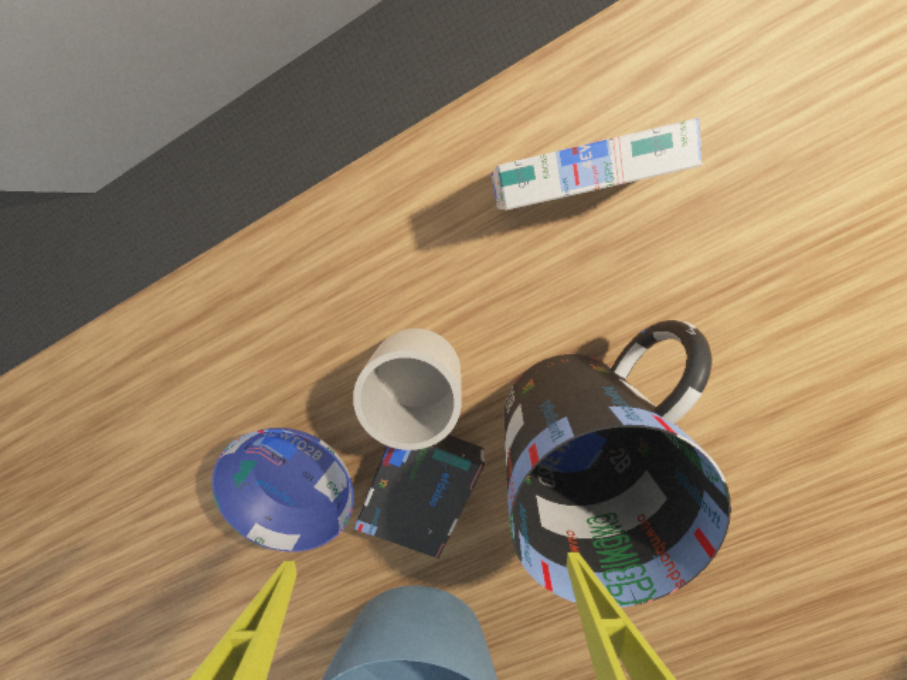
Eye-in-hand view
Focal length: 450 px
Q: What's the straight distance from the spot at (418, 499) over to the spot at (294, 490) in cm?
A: 9.2
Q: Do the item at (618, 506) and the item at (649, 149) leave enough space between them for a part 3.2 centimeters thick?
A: yes
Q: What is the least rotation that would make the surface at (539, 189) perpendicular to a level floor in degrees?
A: 90
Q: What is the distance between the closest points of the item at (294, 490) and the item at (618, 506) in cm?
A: 10.1
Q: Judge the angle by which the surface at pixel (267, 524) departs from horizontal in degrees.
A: 53
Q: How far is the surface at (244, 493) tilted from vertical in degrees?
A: 42
